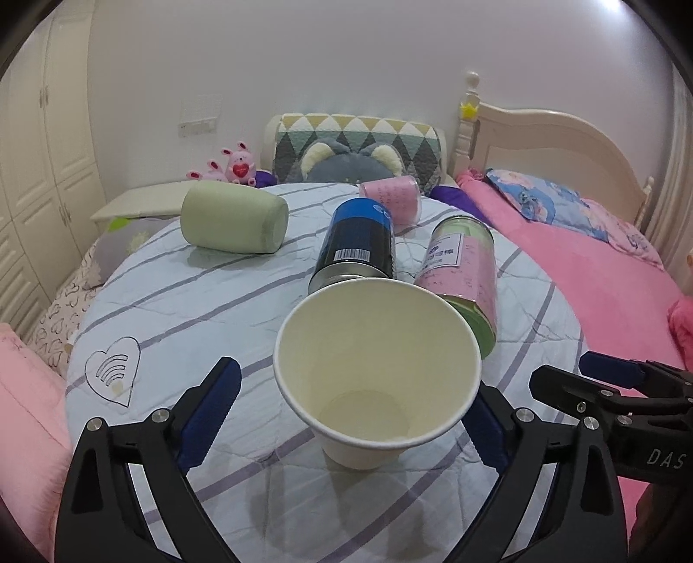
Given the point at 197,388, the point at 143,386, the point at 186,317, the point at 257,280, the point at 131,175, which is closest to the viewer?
the point at 197,388

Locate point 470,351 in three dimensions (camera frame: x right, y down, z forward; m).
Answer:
(0.048, 0.025, 0.089)

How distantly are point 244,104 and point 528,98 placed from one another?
135.9 cm

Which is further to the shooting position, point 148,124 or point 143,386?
point 148,124

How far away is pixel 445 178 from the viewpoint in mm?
965

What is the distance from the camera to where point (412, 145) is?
3.010 feet

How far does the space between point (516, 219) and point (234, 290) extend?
2.981ft

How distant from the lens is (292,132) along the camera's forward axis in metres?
0.923

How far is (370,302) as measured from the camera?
4.69 inches

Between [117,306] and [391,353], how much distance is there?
257 millimetres

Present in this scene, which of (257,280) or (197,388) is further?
(257,280)

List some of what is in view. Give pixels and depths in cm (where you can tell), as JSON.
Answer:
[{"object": "white paper cup", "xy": [377, 368], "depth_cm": 13.6}, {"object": "pink bed", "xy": [607, 277]}, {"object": "pink cup", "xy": [392, 199], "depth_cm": 30.6}, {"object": "pale green cup", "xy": [234, 223], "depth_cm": 24.3}, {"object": "table", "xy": [173, 303], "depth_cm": 20.9}]

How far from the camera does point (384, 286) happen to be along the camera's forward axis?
0.381 feet

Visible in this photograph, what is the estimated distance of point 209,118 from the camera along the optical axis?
1.011m

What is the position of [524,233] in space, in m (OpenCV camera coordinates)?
(0.581, -0.163, 0.688)

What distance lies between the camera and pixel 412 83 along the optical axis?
2.870ft

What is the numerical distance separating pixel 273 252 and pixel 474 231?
19.8 centimetres

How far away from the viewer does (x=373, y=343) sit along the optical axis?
128 millimetres
